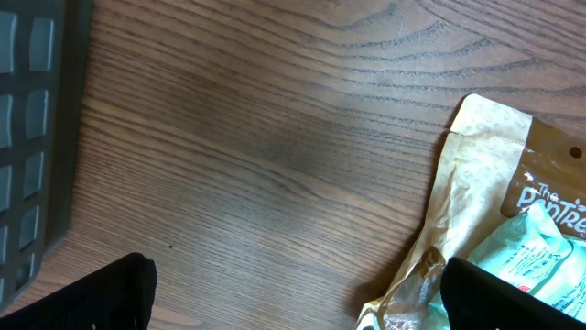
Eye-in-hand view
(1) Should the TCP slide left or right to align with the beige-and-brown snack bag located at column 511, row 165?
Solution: right
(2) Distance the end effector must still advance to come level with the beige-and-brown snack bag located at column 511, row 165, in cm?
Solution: around 10 cm
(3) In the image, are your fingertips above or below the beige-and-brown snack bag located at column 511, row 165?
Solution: below
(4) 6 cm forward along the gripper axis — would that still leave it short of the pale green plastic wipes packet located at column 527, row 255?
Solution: nope
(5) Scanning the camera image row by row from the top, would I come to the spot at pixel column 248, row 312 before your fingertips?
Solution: nope
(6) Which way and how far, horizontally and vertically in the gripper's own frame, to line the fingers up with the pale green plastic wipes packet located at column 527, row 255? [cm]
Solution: right by 13 cm and down by 4 cm
